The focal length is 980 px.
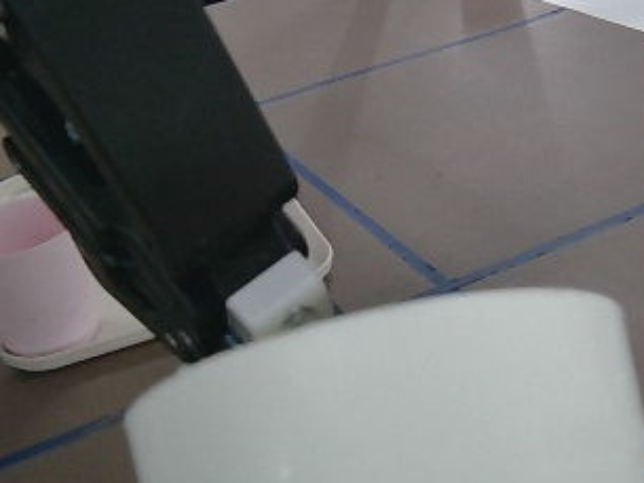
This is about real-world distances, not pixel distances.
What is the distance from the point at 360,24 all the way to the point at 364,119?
0.964 feet

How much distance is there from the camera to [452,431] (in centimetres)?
11.1

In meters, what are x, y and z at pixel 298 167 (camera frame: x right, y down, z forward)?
(-0.019, -0.061, 0.809)

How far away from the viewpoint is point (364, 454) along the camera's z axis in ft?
0.36

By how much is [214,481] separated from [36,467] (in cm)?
43.6

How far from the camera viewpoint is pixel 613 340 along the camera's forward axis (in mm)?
126

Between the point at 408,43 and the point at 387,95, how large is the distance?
153 millimetres

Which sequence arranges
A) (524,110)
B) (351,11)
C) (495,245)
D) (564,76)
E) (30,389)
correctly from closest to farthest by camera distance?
(30,389)
(495,245)
(524,110)
(564,76)
(351,11)

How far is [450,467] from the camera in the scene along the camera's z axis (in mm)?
111

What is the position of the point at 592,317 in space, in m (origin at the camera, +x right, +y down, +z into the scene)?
(0.034, 0.010, 0.122)

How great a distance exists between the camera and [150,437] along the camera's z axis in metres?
0.13

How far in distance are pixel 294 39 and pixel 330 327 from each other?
104.2 cm

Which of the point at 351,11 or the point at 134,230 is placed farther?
the point at 351,11

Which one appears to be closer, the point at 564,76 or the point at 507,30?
the point at 564,76

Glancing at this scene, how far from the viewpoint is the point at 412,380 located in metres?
0.11

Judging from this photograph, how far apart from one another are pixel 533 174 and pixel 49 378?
0.38 metres

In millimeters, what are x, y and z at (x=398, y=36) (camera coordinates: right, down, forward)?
(84, -227, 1076)

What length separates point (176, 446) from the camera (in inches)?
4.80

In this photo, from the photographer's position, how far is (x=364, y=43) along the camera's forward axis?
3.515 feet

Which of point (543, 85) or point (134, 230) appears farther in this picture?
point (543, 85)

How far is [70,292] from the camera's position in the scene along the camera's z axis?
589mm

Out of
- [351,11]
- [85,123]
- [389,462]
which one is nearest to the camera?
[389,462]
